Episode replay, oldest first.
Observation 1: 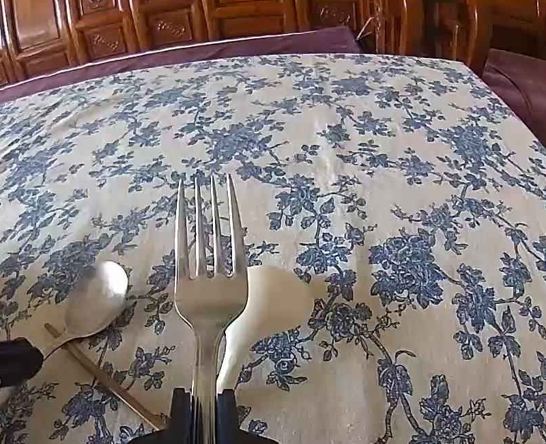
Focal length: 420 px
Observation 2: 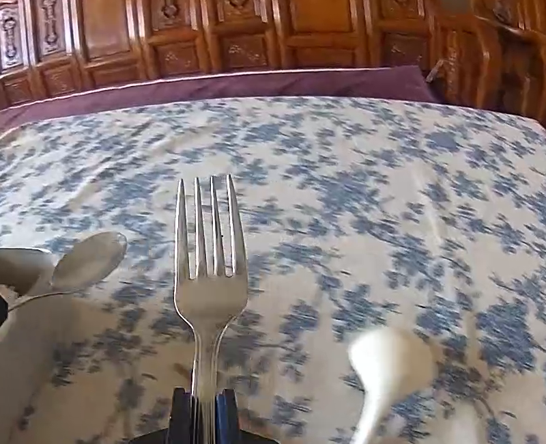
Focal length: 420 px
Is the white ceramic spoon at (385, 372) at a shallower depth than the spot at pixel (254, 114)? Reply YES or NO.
YES

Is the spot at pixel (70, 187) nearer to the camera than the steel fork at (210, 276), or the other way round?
the steel fork at (210, 276)

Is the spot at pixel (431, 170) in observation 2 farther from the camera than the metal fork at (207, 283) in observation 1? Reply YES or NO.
YES

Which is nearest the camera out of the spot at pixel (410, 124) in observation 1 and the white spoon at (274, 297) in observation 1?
the white spoon at (274, 297) in observation 1

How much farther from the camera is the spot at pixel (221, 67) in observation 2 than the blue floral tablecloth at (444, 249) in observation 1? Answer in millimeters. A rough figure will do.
997 mm

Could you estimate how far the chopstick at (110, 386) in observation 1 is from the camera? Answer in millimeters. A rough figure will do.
195 mm

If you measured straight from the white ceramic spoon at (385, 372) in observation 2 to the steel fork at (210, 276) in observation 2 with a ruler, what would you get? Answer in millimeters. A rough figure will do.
126 mm

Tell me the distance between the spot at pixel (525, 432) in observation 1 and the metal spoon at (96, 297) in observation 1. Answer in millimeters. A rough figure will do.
263 mm

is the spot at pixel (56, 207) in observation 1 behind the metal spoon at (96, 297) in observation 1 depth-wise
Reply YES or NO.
YES

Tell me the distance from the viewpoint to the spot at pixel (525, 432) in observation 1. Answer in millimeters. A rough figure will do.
163 mm

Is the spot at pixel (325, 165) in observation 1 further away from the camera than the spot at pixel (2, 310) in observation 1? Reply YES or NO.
YES

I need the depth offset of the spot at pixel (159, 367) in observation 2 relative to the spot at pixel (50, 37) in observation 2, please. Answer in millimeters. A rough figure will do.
-1053 mm

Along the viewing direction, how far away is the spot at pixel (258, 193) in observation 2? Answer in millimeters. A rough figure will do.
416 mm

